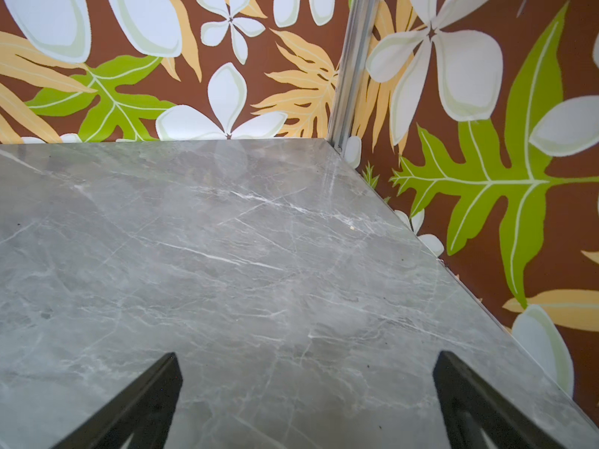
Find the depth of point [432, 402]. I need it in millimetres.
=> 173 millimetres or so.
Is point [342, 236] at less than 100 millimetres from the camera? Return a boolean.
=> False
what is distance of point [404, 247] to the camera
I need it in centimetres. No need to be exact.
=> Maybe 29 centimetres.
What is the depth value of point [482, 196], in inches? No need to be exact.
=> 11 inches.
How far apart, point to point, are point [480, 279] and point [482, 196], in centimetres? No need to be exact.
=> 9 centimetres
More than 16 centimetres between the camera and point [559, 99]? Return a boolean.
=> True
